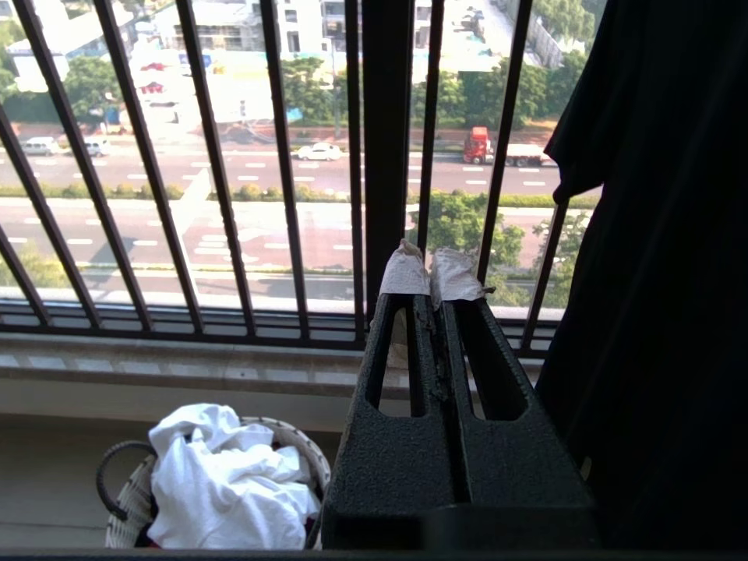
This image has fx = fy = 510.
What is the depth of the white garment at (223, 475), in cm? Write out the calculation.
Physical size ≈ 27.9 cm
Endpoints: (152, 475), (310, 477)
Size in pixels = √((310 − 152)² + (477 − 475)²) = 158 px
Distance from the camera = focal length × physical size ÷ size in pixels = 510 × 27.9 ÷ 158 = 90.1 cm
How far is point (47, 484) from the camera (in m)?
1.283
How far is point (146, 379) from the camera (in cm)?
120.8
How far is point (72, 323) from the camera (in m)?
1.245
